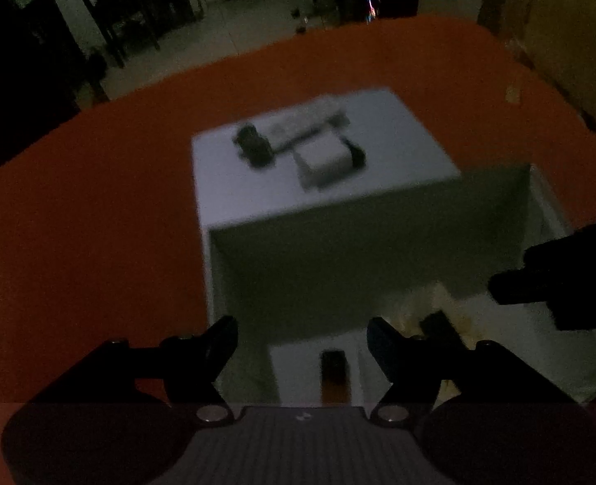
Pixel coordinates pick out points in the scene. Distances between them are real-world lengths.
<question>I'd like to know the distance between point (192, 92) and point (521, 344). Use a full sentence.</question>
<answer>The straight-line distance between point (192, 92) and point (521, 344) is 0.791 m.</answer>
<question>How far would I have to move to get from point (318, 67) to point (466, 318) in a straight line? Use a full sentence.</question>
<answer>Point (318, 67) and point (466, 318) are 0.595 m apart.</answer>
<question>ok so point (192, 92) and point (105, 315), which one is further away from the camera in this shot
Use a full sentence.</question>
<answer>Measured from the camera, the farther of point (192, 92) and point (105, 315) is point (192, 92).</answer>
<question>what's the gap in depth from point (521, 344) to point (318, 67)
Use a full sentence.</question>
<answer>Subtracting the depth of point (521, 344) from that of point (318, 67) gives 0.319 m.</answer>
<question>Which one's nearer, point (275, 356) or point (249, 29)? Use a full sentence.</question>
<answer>Point (275, 356) and point (249, 29) differ in depth, and the closer of them is point (275, 356).</answer>
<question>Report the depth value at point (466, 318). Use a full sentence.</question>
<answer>The camera is separated from point (466, 318) by 0.347 m.</answer>
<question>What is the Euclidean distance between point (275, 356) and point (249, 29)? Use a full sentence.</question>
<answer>As the crow flies, point (275, 356) to point (249, 29) is 3.059 m.</answer>
